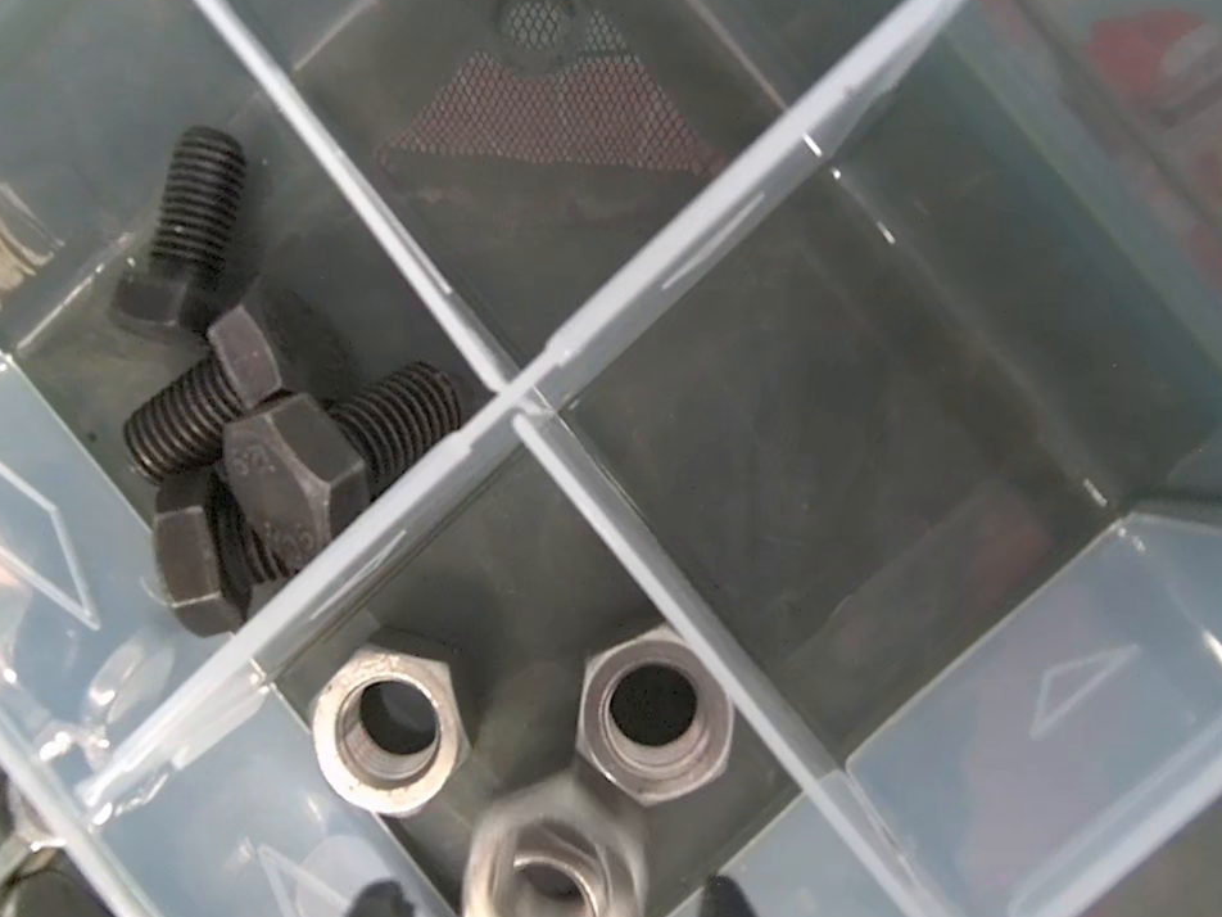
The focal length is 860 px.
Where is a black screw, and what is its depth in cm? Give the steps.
Pixel: (168, 294)
Edge pixels: (155, 335), (207, 128)
Span in the image = √((207 − 155)² + (335 − 128)²) = 213 px
True span ≈ 3.3 cm
Distance = focal length × true span ÷ span in the image = 860 × 3.3 ÷ 213 = 13.3 cm
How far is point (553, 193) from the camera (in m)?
0.143
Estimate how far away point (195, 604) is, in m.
0.126
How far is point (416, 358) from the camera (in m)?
0.146
